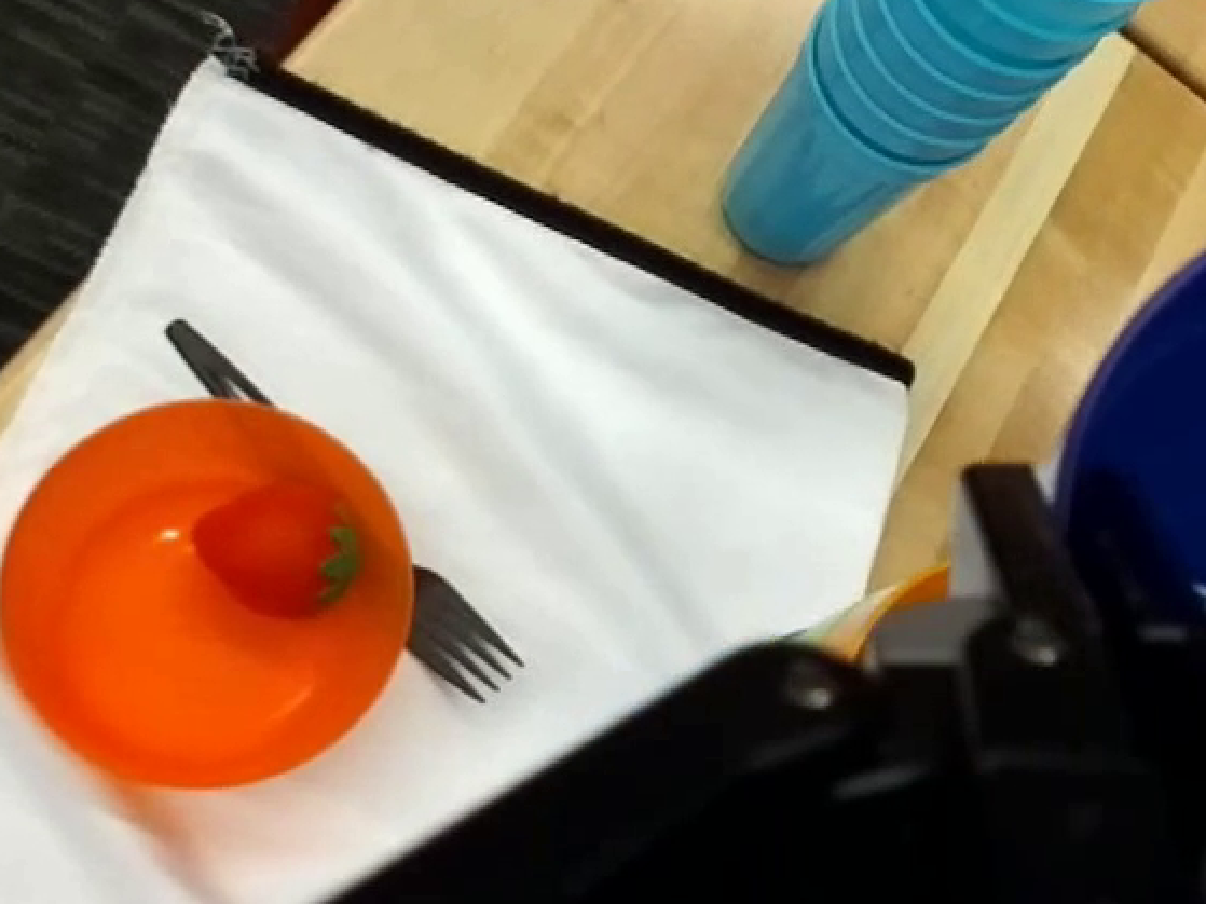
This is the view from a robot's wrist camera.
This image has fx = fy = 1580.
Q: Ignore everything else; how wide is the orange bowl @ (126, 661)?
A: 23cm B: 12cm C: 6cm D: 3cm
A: B
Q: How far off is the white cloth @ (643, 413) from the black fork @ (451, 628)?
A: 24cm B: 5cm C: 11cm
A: C
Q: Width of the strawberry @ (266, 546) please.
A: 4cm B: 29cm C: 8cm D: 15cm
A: A
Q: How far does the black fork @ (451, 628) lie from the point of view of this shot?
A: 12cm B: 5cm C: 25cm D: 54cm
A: D
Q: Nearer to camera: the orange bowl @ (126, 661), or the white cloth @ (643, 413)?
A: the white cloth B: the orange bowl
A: B
